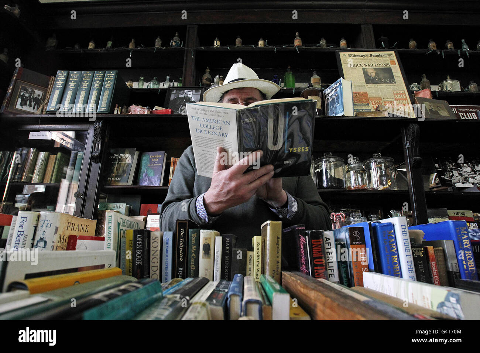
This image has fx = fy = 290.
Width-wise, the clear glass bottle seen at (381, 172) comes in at 17 cm.
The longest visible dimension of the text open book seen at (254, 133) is 34 cm.
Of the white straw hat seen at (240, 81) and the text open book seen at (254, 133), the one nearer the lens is the text open book.
